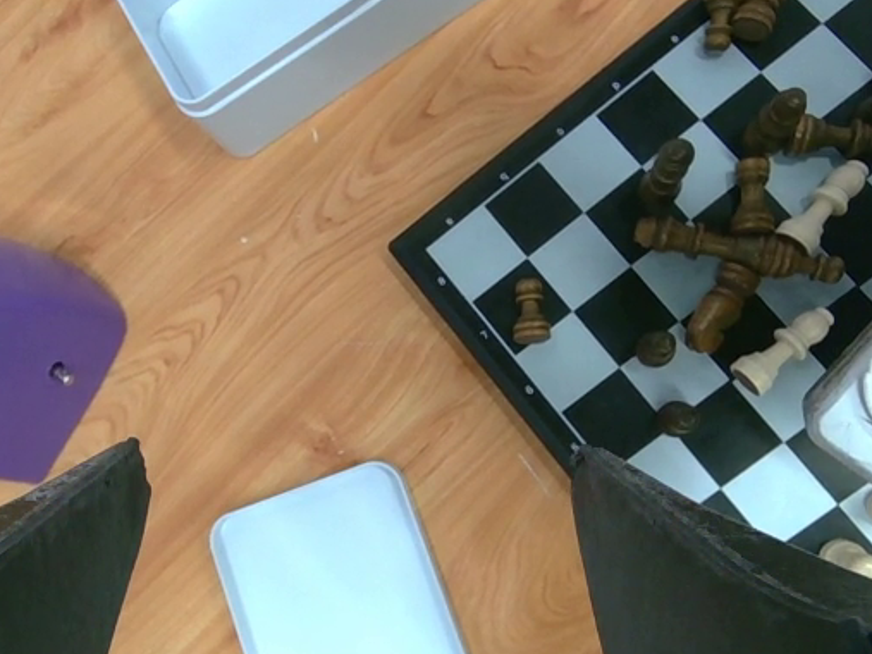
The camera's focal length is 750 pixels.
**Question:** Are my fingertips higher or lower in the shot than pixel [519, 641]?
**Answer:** higher

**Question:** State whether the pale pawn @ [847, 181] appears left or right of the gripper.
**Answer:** right

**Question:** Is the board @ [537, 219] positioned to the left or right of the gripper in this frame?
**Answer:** right

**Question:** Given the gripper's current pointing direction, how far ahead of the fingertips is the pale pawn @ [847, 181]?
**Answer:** 16.6 centimetres

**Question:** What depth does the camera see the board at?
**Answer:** 33.5 centimetres

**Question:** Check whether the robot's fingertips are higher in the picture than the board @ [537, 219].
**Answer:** no

